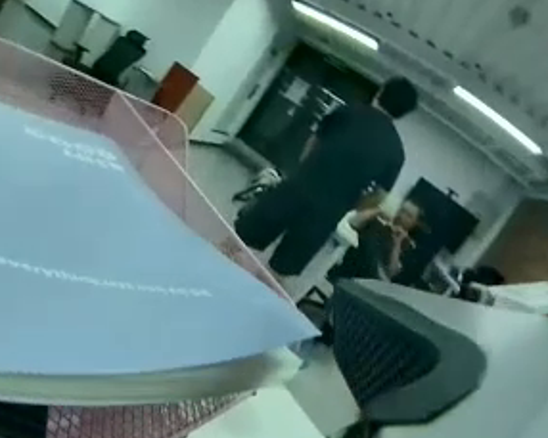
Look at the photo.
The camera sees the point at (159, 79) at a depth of 294 cm.
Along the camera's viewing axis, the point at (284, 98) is 446 cm out.
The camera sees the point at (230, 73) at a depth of 355 cm.
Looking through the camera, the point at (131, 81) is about 268 cm away.
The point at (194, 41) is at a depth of 280 cm.
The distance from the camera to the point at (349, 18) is 299 cm.
